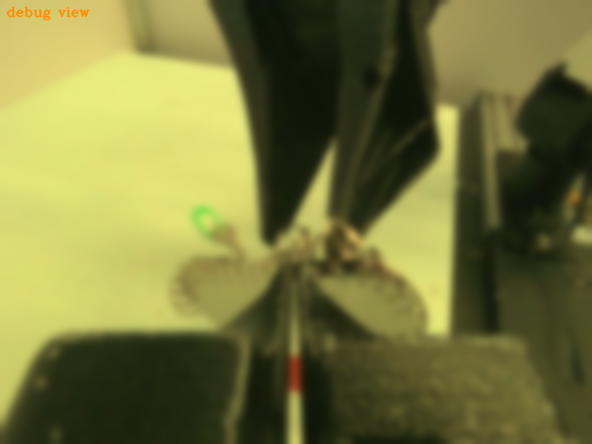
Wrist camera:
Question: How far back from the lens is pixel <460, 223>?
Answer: It's about 17.0 in away.

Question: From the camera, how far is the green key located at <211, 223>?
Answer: Close to 15.6 in.

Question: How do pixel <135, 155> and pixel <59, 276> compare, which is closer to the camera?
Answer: Pixel <59, 276> is closer to the camera.

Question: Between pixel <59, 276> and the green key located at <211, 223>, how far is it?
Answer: Just about 6.0 in.

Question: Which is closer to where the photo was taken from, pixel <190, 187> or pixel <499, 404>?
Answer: Closer: pixel <499, 404>

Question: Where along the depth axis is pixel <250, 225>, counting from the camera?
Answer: The depth is 15.8 in.

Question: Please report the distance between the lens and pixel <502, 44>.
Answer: Close to 23.9 in.

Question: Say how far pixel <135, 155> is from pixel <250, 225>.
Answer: Somewhere around 8.3 in.

